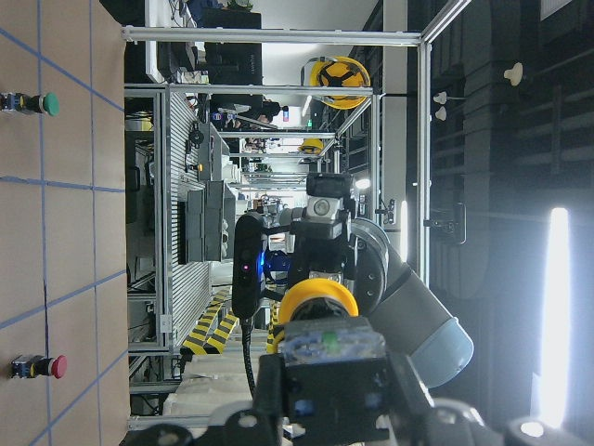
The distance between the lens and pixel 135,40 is 50.5 inches.
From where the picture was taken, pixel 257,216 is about 14.0 inches away.
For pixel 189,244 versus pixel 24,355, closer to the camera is pixel 24,355.
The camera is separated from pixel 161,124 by 73.6 inches.
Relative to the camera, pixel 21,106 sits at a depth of 27.6 inches.
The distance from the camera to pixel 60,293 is 35.0 inches.
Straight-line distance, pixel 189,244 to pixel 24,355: 50.3 inches.
